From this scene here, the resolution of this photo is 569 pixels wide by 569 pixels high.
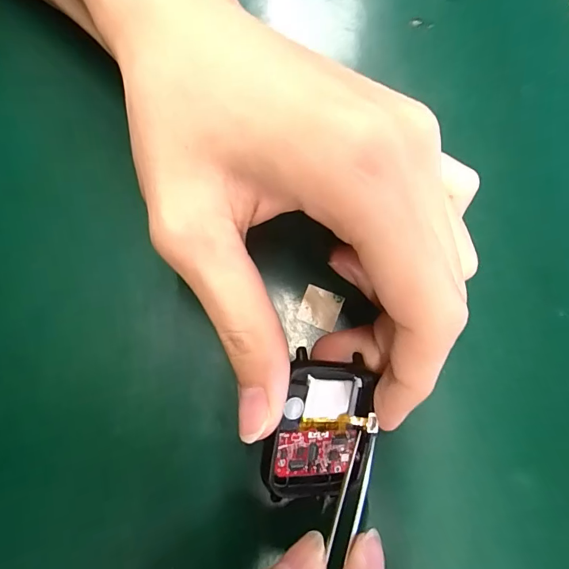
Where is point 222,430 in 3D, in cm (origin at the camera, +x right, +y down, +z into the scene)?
(-2.3, 5.4, 14.5)

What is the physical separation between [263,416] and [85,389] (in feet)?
0.252

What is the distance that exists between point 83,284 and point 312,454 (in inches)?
4.38

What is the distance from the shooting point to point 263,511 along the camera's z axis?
13.7 cm

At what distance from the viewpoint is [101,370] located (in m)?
0.150

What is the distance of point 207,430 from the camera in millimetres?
146

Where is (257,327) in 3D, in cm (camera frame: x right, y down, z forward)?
(-0.8, 1.2, 11.5)

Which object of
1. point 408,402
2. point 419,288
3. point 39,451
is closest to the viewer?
point 419,288

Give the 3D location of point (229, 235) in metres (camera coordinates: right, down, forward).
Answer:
(-0.016, -0.014, 0.114)

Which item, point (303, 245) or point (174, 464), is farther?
point (303, 245)

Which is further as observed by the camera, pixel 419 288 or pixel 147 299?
pixel 147 299

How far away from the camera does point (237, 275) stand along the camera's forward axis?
0.115m

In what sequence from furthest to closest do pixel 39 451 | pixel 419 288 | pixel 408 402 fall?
pixel 39 451, pixel 408 402, pixel 419 288

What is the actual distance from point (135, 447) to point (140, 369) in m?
0.028

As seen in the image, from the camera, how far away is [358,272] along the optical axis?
5.61 inches

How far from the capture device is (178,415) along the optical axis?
0.147m

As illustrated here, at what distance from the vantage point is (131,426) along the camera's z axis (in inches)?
5.73

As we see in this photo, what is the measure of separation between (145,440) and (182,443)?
0.014 m

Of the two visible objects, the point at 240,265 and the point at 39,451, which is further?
the point at 39,451

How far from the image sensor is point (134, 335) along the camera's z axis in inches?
6.03

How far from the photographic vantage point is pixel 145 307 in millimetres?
155

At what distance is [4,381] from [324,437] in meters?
0.122

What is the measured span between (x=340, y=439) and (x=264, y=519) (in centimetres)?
3.9
